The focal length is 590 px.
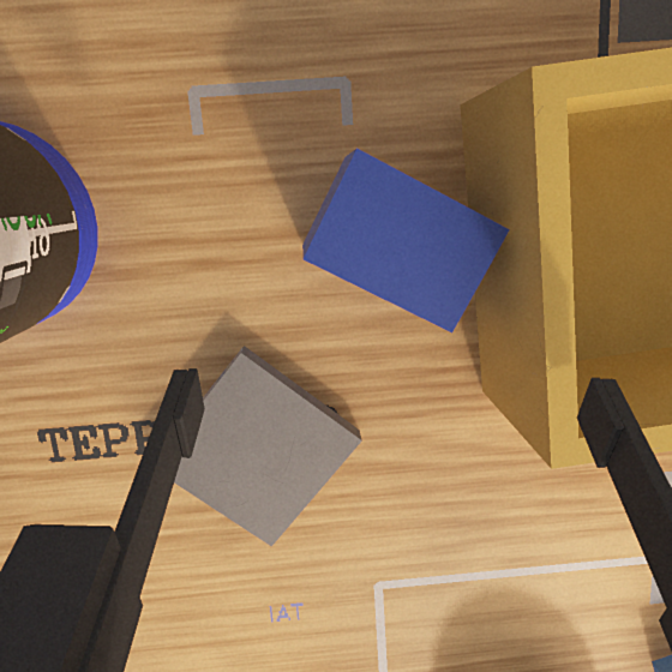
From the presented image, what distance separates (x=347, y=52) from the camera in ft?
0.531

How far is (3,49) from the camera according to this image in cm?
15.7

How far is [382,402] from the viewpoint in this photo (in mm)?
188

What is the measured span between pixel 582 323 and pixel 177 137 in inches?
5.24

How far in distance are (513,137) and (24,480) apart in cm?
17.5

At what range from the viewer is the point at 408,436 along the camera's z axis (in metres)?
0.191

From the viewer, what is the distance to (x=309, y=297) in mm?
178

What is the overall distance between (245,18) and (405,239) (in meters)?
0.078

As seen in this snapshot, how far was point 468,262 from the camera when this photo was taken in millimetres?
140

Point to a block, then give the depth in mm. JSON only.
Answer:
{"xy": [402, 240], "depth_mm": 138}

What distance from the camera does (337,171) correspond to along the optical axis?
0.170 meters

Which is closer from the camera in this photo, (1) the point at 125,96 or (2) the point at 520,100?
(2) the point at 520,100

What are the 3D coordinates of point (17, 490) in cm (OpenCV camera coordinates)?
(-10.2, 5.0, 18.8)

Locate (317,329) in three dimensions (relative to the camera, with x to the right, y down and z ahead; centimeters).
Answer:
(-0.6, -0.2, 18.1)

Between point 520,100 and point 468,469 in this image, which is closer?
point 520,100

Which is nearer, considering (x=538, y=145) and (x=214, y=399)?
(x=538, y=145)

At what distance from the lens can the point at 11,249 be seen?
0.119 metres

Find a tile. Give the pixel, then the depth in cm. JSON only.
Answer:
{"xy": [263, 448], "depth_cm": 18.0}

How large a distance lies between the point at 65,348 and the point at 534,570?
174 millimetres
